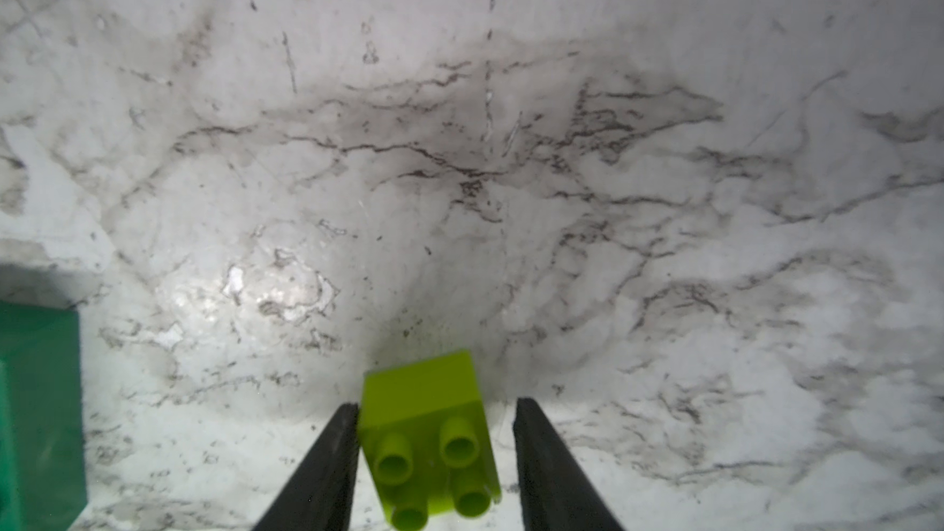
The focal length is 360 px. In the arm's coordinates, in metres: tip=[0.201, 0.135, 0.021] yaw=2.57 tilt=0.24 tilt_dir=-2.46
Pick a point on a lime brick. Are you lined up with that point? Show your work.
Lime brick: pixel (424, 440)
Going straight down, the gripper lands at: (437, 427)
Error right in the image: about -0.004 m
Error up in the image: about 0.004 m
Image right, in the arm's axes = (cos(yaw), sin(yaw)) = (cos(2.57), sin(2.57)) = (-0.841, 0.541)
Image up, in the arm's axes = (-sin(yaw), cos(yaw)) = (-0.541, -0.841)
Move = error right * image right + error up * image up = -0.004 * (-0.841, 0.541) + 0.004 * (-0.541, -0.841) = (0.001, -0.006) m
Target = tip + move = (0.201, 0.135) + (0.001, -0.006) = (0.202, 0.129) m
Length of the move = sqrt(0.001^2 + (-0.006)^2) = 0.006 m
Lined up (within 0.02 m)? 0.006 < 0.02, so yes
